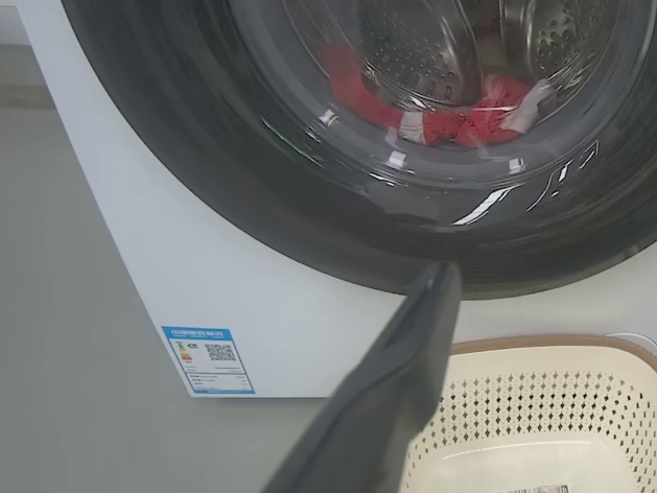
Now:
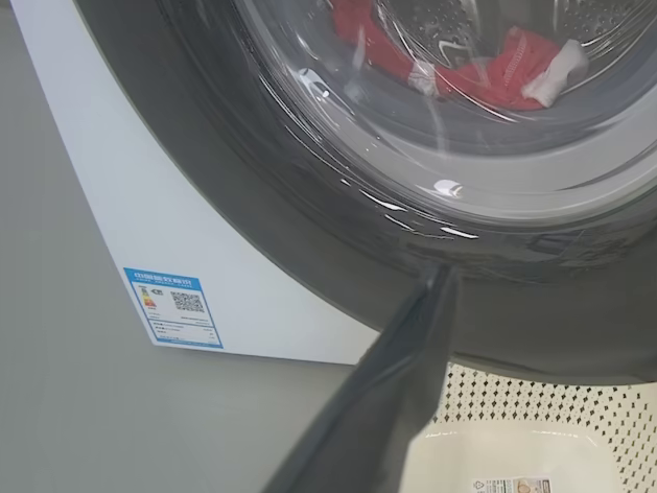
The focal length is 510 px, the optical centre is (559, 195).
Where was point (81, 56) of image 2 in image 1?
[118, 141]
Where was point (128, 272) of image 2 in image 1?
[166, 329]
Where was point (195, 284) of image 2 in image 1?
[227, 334]
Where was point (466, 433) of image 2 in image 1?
[486, 450]
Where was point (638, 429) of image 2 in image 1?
[645, 428]
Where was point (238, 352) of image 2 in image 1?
[269, 396]
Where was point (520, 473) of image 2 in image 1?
[540, 482]
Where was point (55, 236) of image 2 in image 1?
[93, 309]
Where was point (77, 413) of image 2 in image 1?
[127, 466]
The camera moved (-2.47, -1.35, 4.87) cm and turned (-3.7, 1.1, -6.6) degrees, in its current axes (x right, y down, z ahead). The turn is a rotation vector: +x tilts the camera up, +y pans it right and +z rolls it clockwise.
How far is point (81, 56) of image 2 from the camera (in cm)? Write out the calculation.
Match in image 1: (118, 141)
Lens distortion: too large to triangulate
Depth by eye: about 32.0 cm
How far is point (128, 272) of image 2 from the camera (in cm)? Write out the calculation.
Match in image 1: (166, 329)
Lens distortion: too large to triangulate
Depth by eye: about 44.4 cm
